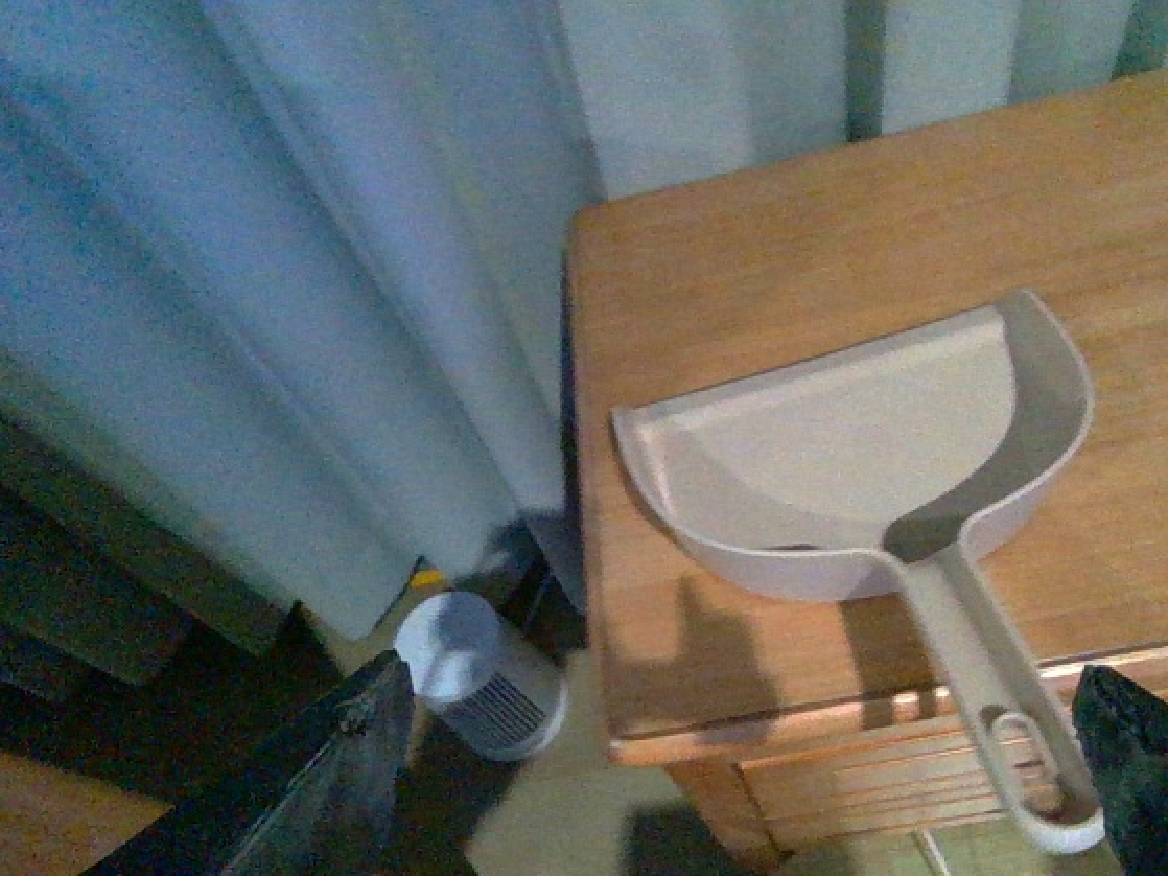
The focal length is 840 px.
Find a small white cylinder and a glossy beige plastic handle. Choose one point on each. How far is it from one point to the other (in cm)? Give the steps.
Small white cylinder: at (485, 680), depth ≈ 79.8 cm
Glossy beige plastic handle: at (1033, 762), depth ≈ 27.6 cm
Difference across the image ≈ 30.6 cm
Depth difference = 79.8 − 27.6 = 52.2 cm
Distance = √(difference across the image² + depth difference²) = √(30.6² + 52.2²) = 60.5 cm
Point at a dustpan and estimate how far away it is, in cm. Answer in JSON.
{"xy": [857, 471], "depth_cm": 42.8}
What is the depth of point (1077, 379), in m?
0.376
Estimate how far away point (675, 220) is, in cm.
54.7
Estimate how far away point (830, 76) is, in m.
0.529
